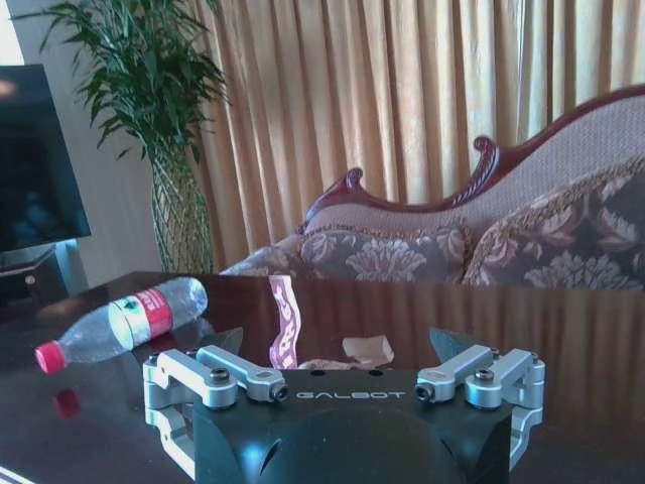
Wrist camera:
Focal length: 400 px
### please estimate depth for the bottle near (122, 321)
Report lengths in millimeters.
484 mm.

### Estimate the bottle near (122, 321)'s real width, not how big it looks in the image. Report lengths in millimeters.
63 mm.

